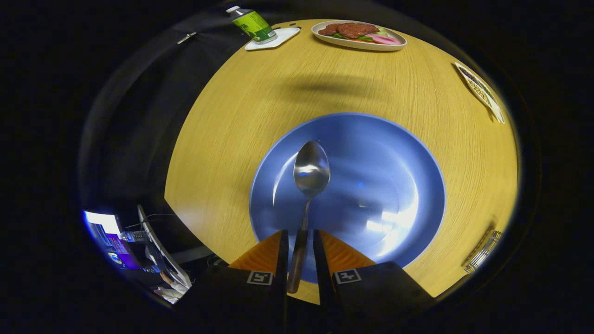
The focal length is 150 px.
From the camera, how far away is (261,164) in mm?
158

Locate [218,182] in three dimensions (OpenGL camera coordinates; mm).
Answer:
(-134, -18, -225)

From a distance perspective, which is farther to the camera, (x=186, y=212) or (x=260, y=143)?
(x=186, y=212)

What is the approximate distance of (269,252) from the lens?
0.098 m

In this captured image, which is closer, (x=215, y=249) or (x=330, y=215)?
(x=330, y=215)

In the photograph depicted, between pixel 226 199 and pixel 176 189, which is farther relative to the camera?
pixel 176 189

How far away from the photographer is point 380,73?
15.7cm

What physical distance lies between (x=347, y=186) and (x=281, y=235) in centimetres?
8.8

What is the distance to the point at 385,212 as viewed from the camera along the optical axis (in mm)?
139

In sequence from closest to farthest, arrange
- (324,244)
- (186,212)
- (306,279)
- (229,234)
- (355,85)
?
(324,244) → (306,279) → (355,85) → (229,234) → (186,212)

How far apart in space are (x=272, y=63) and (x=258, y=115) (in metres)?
0.148

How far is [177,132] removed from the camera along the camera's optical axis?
0.491 metres

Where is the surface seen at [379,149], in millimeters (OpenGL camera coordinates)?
(84, 29, -144)

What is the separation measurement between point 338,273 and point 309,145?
0.134m

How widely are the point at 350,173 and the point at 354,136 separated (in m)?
0.046

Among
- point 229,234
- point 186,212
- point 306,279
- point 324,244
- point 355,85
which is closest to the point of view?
point 324,244

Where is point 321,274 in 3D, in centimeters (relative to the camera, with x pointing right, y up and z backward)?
(1.3, -7.1, -7.2)

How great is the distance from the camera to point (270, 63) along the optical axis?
223 mm

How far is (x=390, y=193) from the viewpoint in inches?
5.50

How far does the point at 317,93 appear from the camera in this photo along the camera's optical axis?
18.5 centimetres

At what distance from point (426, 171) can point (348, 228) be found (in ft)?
0.361

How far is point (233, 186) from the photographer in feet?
0.700

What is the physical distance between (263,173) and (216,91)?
28.1cm
